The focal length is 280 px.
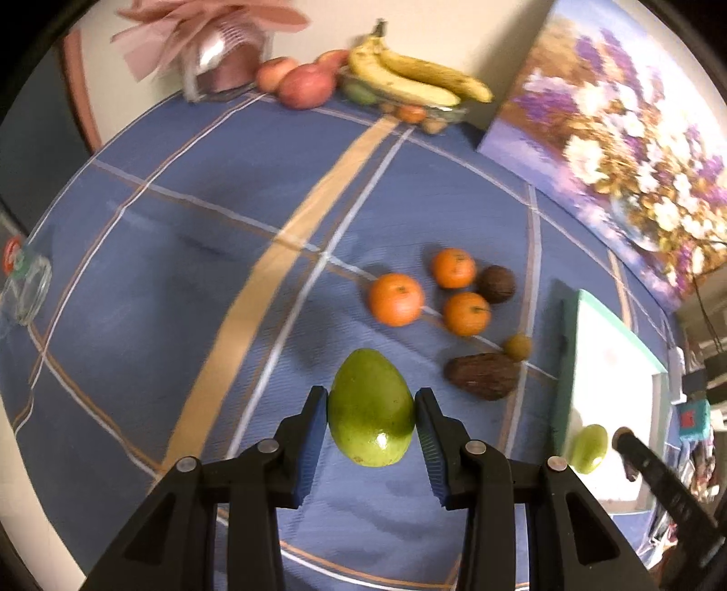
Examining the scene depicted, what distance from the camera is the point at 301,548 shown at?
5.57 inches

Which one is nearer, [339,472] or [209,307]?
[339,472]

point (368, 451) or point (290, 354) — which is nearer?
point (368, 451)

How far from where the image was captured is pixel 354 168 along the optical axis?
0.268 metres

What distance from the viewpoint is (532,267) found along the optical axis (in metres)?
0.273

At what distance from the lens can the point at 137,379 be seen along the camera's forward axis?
157 millimetres

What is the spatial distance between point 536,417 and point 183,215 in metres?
0.383

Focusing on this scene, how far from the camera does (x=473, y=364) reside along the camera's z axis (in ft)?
0.639

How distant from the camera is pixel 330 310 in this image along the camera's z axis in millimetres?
208

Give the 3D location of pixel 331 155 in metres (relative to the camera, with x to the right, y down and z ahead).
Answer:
(-0.040, -0.182, 0.271)

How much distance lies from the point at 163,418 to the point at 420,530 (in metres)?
0.206

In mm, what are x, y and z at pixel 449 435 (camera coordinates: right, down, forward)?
(26, 36, 80)

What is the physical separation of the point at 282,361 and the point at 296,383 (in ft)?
0.060

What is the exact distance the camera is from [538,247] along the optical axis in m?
0.288

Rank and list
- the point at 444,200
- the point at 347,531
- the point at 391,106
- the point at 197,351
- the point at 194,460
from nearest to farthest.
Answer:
the point at 194,460 → the point at 347,531 → the point at 197,351 → the point at 444,200 → the point at 391,106

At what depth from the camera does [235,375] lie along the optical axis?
17.8 cm

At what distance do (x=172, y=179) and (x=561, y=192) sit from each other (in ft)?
1.763

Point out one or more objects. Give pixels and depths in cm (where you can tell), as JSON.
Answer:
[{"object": "green mango", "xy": [370, 409], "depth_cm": 10.4}, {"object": "dark round fruit", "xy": [496, 284], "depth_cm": 22.5}, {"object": "pink ornament", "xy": [218, 50]}, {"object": "flower painting", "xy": [614, 132]}, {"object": "small kiwi", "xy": [517, 347], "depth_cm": 21.4}, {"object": "glass jar", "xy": [25, 287]}]
